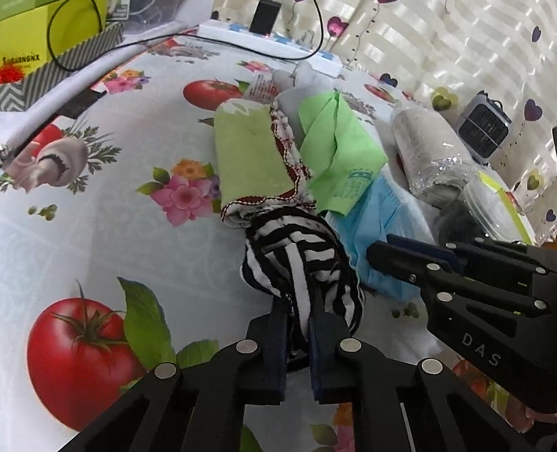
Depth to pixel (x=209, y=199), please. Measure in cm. It's about 16.1 cm away.
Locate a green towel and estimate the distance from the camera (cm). (x=248, y=158), 14.9 cm
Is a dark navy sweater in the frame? no
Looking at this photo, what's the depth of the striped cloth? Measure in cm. It's roughly 11.2 cm from the lens.
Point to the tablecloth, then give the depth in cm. (x=81, y=235), 11.8 cm
